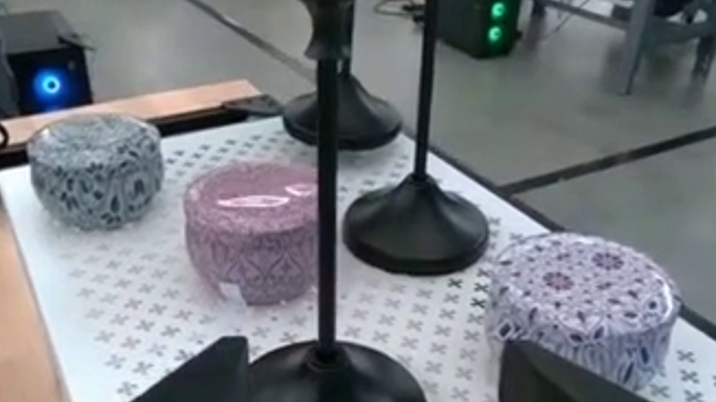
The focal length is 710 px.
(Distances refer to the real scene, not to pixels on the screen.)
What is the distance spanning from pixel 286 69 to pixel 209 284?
10.509 feet

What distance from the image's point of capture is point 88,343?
10.28 inches

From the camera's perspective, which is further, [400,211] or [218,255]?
[400,211]

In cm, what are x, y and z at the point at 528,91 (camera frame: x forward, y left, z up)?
(328.3, -75.7, 48.6)

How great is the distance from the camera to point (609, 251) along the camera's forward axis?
0.840 ft

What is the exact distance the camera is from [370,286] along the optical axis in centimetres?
30.3

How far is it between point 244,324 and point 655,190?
2.493m

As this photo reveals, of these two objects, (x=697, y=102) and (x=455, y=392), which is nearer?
(x=455, y=392)

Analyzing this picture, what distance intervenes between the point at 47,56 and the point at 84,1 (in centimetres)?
235.6

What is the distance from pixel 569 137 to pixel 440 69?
2.788ft

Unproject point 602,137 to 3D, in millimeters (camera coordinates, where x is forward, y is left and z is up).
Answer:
(2890, -960, 246)

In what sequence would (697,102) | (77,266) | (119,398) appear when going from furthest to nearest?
(697,102), (77,266), (119,398)

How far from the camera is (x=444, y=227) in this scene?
12.48 inches

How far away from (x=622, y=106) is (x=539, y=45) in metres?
0.809

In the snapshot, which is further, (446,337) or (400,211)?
(400,211)

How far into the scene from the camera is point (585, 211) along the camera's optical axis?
236.9 cm

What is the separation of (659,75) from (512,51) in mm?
709

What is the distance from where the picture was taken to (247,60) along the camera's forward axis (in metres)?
3.467

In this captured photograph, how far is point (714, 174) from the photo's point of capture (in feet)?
8.683

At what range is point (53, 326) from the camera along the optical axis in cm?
27.0

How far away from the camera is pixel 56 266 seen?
1.001 ft

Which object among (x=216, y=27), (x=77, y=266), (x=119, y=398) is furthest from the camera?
(x=216, y=27)

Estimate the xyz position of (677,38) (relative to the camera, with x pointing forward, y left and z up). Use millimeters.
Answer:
(3509, -1504, 761)
